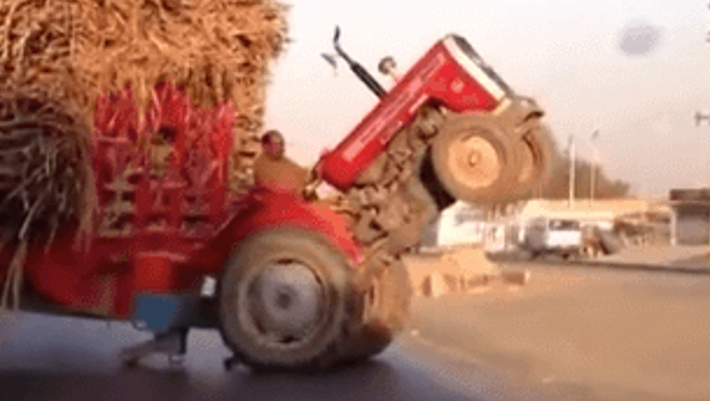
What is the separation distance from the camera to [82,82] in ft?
31.3

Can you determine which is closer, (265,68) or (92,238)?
(92,238)

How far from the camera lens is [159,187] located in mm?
10638

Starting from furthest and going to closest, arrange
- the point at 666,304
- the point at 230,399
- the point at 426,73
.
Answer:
the point at 666,304 → the point at 426,73 → the point at 230,399

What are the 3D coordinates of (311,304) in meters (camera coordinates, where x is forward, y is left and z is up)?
(10.95, 0.29, -0.69)

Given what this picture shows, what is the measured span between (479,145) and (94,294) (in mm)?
3086

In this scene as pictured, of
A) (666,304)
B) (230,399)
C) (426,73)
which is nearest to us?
(230,399)

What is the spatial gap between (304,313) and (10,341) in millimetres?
2897

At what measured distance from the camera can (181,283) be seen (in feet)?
34.8

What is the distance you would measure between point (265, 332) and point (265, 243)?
1.96ft

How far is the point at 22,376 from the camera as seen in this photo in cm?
1069

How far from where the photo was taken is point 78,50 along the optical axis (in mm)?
9486

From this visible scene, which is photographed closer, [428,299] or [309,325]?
[309,325]

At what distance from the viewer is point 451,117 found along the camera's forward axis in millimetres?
11913

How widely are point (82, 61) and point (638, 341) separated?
820 cm

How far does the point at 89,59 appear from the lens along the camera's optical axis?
31.4 feet

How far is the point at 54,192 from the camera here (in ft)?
31.2

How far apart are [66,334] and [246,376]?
336 centimetres

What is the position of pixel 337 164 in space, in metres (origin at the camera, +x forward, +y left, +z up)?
(12.12, 0.13, 0.27)

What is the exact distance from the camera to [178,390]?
10180 millimetres

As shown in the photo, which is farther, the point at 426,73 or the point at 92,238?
the point at 426,73

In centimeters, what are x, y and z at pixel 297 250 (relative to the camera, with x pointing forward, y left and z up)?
(1092, 38, -33)

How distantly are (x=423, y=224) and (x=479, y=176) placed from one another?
27.0 inches
